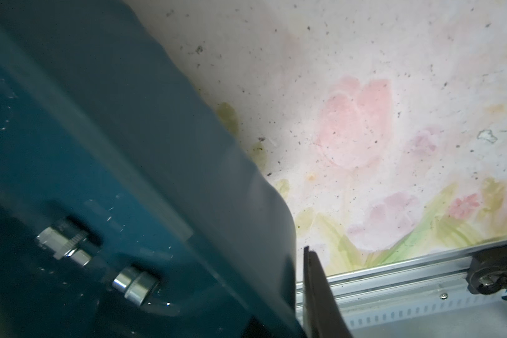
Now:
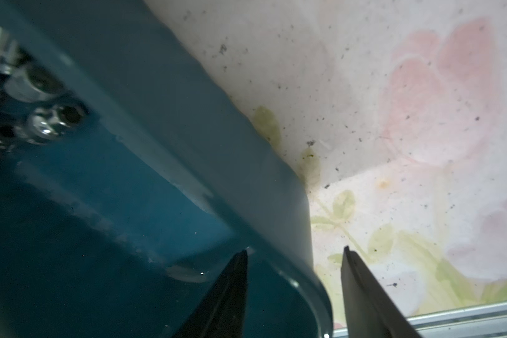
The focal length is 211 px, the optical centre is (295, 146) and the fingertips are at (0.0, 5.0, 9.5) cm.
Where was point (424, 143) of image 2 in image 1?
[342, 152]
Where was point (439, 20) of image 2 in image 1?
[361, 73]
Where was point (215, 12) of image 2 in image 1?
[198, 18]
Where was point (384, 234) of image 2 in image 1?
[306, 215]
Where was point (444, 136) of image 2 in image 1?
[355, 149]
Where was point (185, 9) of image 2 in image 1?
[169, 8]
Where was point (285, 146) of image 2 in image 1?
[241, 138]
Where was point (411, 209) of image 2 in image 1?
[327, 197]
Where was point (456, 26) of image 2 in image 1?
[371, 80]
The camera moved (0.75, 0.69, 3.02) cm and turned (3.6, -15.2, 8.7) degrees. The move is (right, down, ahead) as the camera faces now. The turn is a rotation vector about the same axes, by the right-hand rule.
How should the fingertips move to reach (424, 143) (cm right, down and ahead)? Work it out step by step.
In image 1: (342, 152)
Lens distortion: small
Corrected for the turn = (342, 152) rotated by (-3.6, 15.2, -8.7) degrees = (408, 154)
Shift in x = 408 − 424 = -16 px
Pixels from centre = 408 − 295 = 113 px
Depth = (focal length × move right − pixels from centre × move ahead) ÷ shift = (211 × 0.75 − 113 × 3.02) ÷ (-16) = (158.25 − 341.26) ÷ (-16) = -183.01 ÷ (-16) = 11.4 cm
Right of the camera = (x − centre x) × depth ÷ focal length = (424 − 295) × 11.4 ÷ 211 = 7.0 cm
Down from the camera = (y − centre y) × depth ÷ focal length = (143 − 146) × 11.4 ÷ 211 = -0.2 cm
Offset = (right, down, depth) − fingertips = (7.0, -0.2, 11.4) − (0.0, 5.0, 9.5) = (7.0, -5.2, 1.9) cm
Is that point where the fingertips would close? no
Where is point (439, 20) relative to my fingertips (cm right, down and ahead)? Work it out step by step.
In image 1: (361, 73)
Lens distortion: small
Corrected for the turn = (361, 73) rotated by (-3.6, 15.2, -8.7) degrees = (414, 65)
Shift in y = 65 − 20 = 45 px
Pixels from centre = 65 − 146 = -81 px
Depth = (focal length × move down − pixels from centre × move ahead) ÷ shift = (211 × 0.69 − (-81) × 3.02) ÷ 45 = (145.59 − (-244.62)) ÷ 45 = 390.21 ÷ 45 = 8.7 cm
Right of the camera ≈ 6.0 cm
Down from the camera ≈ -4.9 cm
Offset = (right, down, depth) − fingertips = (6.0, -4.9, 8.7) − (0.0, 5.0, 9.5) = (6.0, -9.9, -0.8) cm
Is that point where the fingertips would close? no
